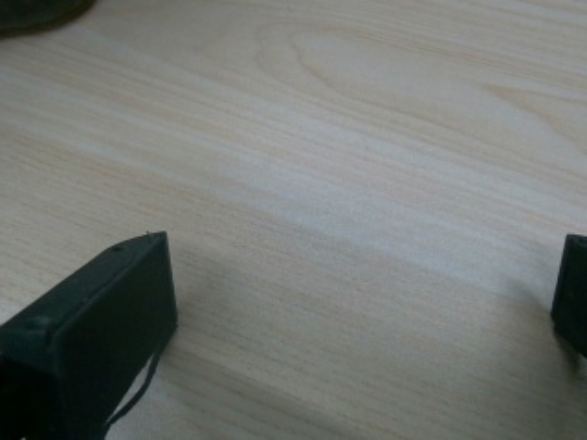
depth reading for the point at 459,248	0.103 m
the point at 437,347 range from camera	0.092 m
true distance the point at 503,99 to the point at 318,422	0.111 m
how much farther the point at 463,35 is than the point at 266,202	0.026 m
front-most of the point at 318,422, the point at 74,52	The point at 318,422
Distance (the point at 437,347, the point at 266,202)	0.059 m
